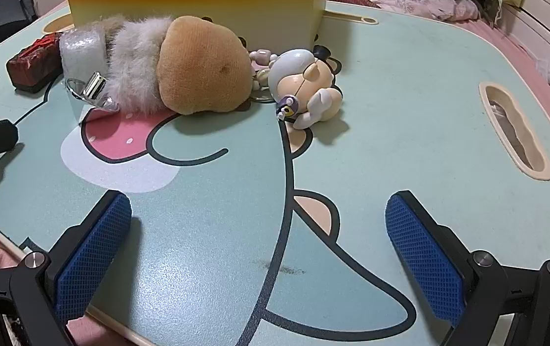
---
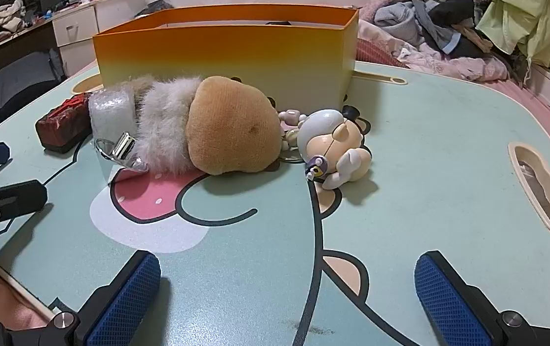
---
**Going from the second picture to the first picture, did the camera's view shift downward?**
yes

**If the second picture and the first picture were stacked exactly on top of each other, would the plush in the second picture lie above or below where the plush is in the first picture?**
below

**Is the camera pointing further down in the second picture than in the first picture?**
no

